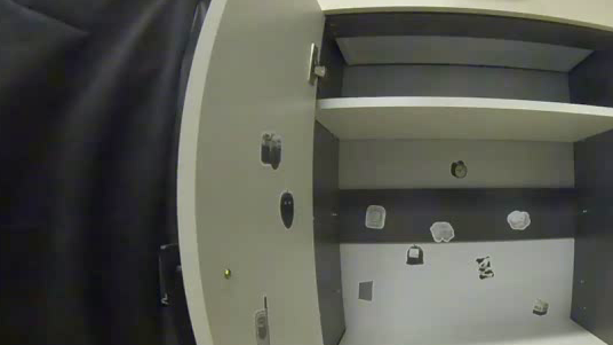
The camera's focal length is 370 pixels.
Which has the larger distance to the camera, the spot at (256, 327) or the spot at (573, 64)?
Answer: The spot at (573, 64)
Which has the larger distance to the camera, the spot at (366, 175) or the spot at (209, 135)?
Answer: The spot at (366, 175)
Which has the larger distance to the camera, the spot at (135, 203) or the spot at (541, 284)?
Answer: The spot at (135, 203)
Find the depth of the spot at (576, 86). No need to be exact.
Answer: About 0.56 metres
